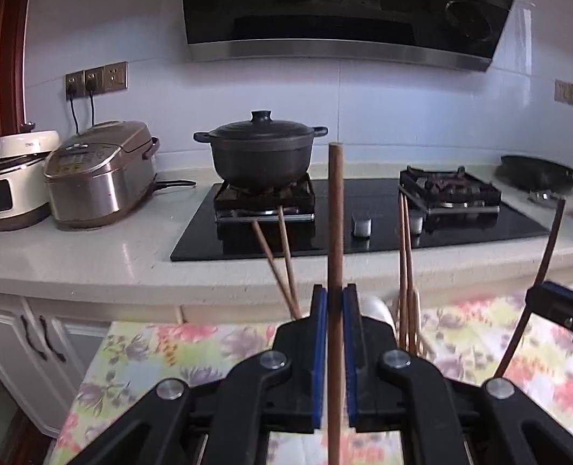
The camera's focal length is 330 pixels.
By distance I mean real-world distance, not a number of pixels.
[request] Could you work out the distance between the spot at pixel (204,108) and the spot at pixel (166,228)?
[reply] 44.6 centimeters
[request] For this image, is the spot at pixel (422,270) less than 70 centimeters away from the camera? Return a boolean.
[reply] True
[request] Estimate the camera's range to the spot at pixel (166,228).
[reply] 68.8 centimeters
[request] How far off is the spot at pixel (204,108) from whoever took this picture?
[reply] 94.7 centimeters
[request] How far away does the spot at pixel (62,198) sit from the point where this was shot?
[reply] 63.8 centimeters
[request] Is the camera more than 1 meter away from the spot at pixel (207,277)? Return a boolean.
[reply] False
